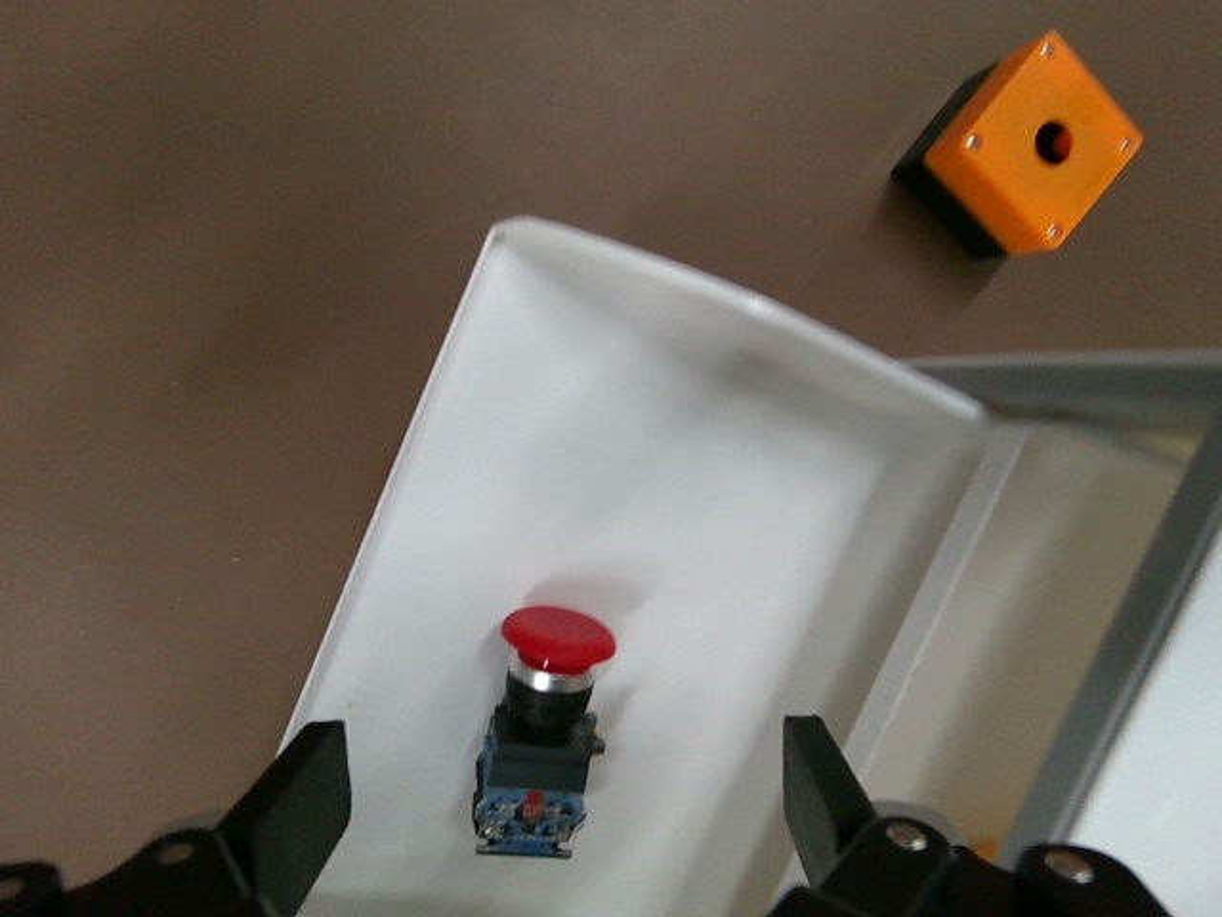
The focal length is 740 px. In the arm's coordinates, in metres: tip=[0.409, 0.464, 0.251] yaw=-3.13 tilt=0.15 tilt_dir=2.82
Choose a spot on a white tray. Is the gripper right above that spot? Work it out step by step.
White tray: pixel (571, 461)
Where the gripper would land: (542, 586)
Gap right in the picture ≈ 0.012 m
Gap up in the picture ≈ 0.044 m
Picture right, in the arm's axes = (cos(yaw), sin(yaw)) = (cos(-3.13), sin(-3.13)) = (-1.000, -0.012)
Picture up, in the arm's axes = (-sin(yaw), cos(yaw)) = (0.012, -1.000)
Move = gap right × picture right + gap up × picture up = 0.012 × (-1.000, -0.012) + 0.044 × (0.012, -1.000) = (-0.011, -0.044) m
Target = tip + move = (0.409, 0.464) + (-0.011, -0.044) = (0.398, 0.420) m
Distance to move = √((-0.011)² + (-0.044)²) = 0.045 m
Lined up (within 0.02 m)? 0.045 ≥ 0.02, so no
